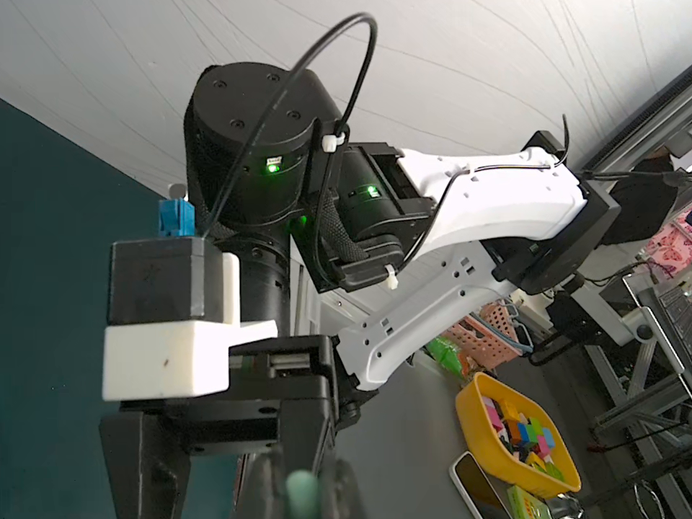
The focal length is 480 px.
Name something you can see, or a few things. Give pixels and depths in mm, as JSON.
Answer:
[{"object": "blurred mint-green handle", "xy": [303, 509], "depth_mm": 85}]

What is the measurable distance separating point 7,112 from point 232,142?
60.1 cm

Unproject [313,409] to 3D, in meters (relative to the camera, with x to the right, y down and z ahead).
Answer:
(-0.015, 0.060, 0.215)

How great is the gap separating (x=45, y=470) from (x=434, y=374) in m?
0.70

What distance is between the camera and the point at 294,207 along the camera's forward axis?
246 millimetres

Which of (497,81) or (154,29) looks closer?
(154,29)

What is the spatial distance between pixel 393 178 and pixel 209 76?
0.14m

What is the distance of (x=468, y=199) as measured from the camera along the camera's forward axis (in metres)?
0.36

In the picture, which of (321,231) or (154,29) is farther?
(154,29)

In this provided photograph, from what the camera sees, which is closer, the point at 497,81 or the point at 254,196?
the point at 254,196

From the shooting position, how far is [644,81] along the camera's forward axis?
2.323 ft

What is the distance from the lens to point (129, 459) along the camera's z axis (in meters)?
0.19

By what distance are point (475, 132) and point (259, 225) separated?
576 millimetres

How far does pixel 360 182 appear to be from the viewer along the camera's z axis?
26.6 centimetres

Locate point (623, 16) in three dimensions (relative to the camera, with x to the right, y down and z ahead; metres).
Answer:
(0.365, -0.305, 0.655)

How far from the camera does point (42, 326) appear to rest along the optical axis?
490 millimetres

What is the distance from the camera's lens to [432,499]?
2.477ft

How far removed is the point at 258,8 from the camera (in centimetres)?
62.7
